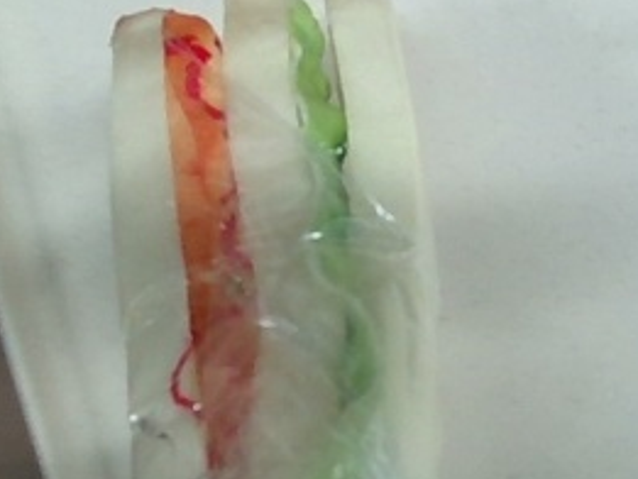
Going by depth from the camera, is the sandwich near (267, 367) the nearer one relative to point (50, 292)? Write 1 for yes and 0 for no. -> 1
